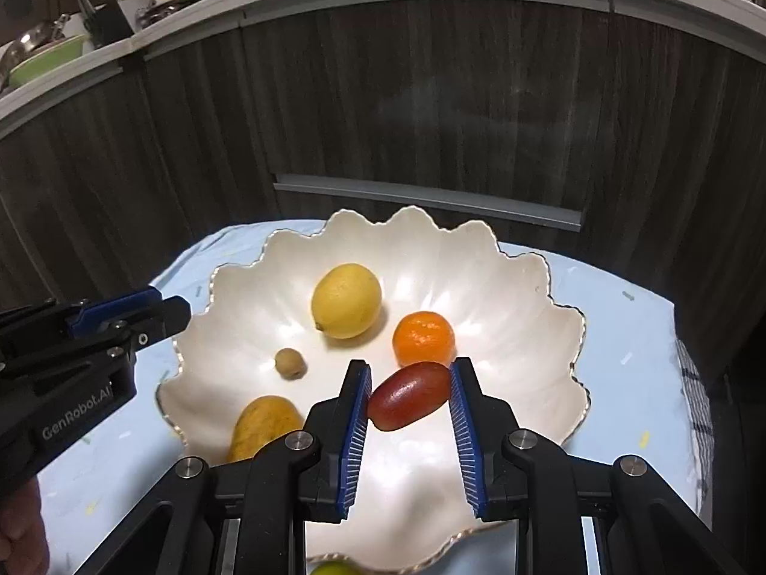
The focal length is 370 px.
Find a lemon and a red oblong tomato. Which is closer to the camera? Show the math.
Lemon: at (348, 295), depth ≈ 27.3 cm
Red oblong tomato: at (418, 388), depth ≈ 10.8 cm
Compare the depths: 10.8 < 27.3
Closer to the camera: red oblong tomato
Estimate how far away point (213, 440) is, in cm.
19.9
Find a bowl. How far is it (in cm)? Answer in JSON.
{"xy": [411, 511], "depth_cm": 18.8}
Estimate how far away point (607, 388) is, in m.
0.246
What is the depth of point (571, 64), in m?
0.396
